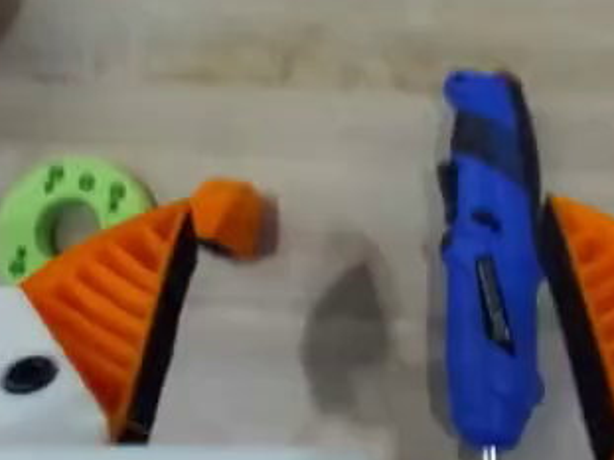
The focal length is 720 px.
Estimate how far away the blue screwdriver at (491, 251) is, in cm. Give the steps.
True size ≈ 19.8 cm
Opposite edges: (484, 74), (500, 455)
Size in the image = √((500 - 484)² + (455 - 74)²) = 381 px
Depth = focal length · true size / size in the image = 720 · 19.8 / 381 = 37.4 cm
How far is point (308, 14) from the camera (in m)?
0.46
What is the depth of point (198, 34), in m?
0.46
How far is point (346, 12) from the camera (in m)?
0.45
